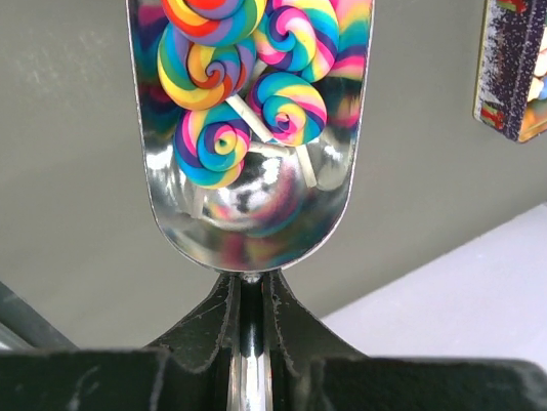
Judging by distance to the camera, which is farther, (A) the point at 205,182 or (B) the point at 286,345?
(A) the point at 205,182

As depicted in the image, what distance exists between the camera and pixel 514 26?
31.9 cm

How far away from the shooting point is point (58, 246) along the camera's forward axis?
30.4 cm

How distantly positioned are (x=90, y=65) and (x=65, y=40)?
0.02 metres

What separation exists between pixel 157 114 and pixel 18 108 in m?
0.18

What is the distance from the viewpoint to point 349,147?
11.7 cm

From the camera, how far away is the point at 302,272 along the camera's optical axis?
17.91 inches

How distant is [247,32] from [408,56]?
27.5cm

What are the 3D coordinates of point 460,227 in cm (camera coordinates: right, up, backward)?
(25.3, -2.9, -54.4)

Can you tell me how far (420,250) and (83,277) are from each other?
1.349 ft

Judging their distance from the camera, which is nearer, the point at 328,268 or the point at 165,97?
the point at 165,97

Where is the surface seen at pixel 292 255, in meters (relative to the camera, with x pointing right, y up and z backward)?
(0.006, -0.015, -0.122)

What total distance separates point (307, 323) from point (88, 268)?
0.29 meters

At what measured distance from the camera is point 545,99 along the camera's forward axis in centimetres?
41.7

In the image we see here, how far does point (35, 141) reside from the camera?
25.1 cm

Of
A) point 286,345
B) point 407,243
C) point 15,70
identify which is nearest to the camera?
point 286,345

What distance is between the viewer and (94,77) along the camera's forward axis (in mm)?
244

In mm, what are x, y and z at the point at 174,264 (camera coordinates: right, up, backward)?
(-91, -55, -366)

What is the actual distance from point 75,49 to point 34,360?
24.3 centimetres

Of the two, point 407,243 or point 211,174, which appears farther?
point 407,243

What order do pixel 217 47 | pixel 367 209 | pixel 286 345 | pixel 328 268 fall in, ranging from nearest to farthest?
pixel 286 345
pixel 217 47
pixel 367 209
pixel 328 268

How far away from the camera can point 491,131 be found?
44.3 centimetres

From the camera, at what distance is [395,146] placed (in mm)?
394
